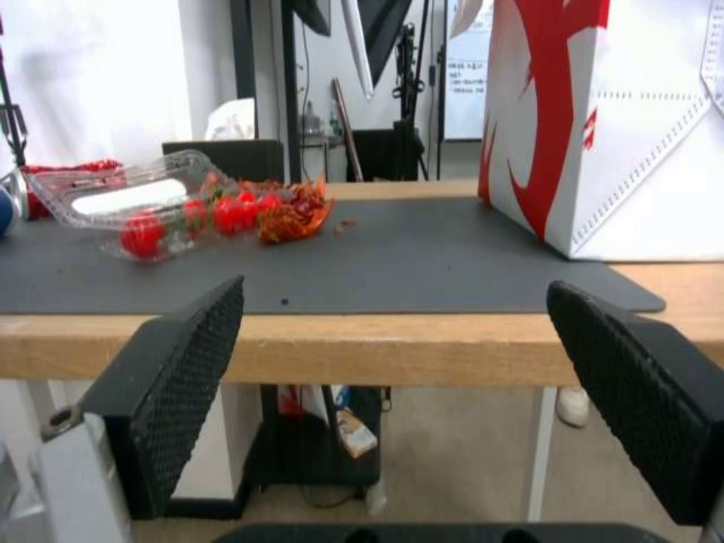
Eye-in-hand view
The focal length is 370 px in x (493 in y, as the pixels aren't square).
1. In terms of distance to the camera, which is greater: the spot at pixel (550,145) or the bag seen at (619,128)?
My answer is the spot at pixel (550,145).
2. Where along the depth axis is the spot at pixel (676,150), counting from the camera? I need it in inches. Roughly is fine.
The spot at pixel (676,150) sits about 11 inches away.
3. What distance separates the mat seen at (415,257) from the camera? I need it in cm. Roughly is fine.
Close to 32 centimeters.
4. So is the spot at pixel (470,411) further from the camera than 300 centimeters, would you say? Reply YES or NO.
NO
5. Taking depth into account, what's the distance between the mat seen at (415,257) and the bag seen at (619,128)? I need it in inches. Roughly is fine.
I get 7 inches.
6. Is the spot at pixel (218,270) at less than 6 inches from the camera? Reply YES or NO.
NO
